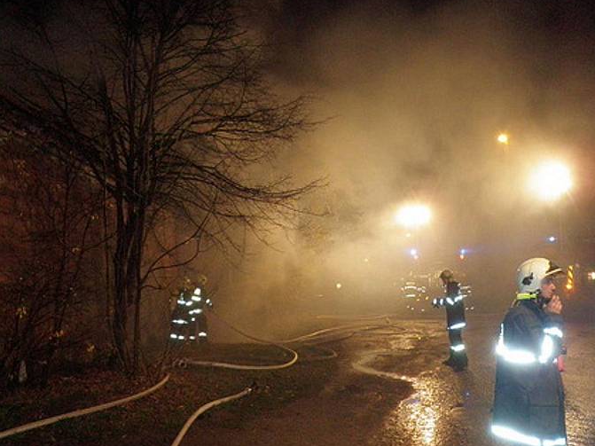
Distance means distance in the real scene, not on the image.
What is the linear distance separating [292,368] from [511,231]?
2686 cm

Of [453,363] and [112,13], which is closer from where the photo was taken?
[112,13]

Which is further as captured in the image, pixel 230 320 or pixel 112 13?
pixel 230 320

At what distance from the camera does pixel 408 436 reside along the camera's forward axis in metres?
4.83

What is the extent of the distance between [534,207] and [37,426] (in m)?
29.6

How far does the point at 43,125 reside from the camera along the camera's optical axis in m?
6.03

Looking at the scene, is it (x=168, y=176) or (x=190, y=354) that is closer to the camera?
(x=168, y=176)

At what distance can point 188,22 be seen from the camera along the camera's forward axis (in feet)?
21.4

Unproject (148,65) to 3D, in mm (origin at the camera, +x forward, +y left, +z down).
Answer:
(6387, 1866, -1980)

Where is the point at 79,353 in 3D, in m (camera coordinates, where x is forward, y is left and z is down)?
(6.89, 2.95, 1.77)

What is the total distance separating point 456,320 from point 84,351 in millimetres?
5453

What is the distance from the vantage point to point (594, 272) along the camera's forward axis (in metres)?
21.2

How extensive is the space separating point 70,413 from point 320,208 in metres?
12.6

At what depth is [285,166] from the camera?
1373 cm

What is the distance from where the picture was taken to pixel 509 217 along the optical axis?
97.3 feet

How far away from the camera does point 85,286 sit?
7.11m

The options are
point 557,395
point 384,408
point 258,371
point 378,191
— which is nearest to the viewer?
point 557,395

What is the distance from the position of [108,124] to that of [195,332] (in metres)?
5.31

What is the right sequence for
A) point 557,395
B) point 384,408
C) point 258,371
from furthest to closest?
point 258,371 → point 384,408 → point 557,395

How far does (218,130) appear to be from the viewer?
6597 mm

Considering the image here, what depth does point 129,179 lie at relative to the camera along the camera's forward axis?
6314 millimetres

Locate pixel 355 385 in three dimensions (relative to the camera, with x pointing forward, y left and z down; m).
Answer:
(6.88, -0.79, 2.23)

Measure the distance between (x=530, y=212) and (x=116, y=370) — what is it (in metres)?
28.5
